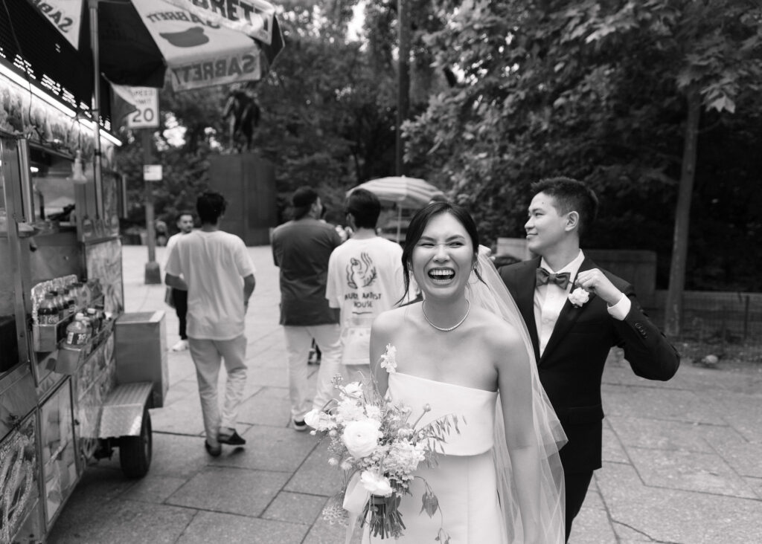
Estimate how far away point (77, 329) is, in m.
2.975
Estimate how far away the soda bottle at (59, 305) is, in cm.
292.4
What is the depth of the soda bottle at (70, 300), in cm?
310.5
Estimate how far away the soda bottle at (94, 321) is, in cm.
345.7
